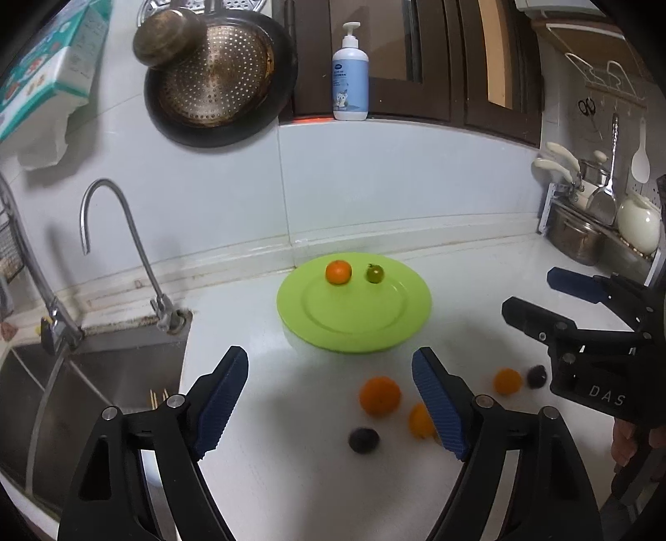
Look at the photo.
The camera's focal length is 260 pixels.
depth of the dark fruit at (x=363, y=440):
7.5 inches
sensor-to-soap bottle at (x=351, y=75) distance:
11.9 inches
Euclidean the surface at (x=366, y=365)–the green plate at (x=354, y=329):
2.2 inches
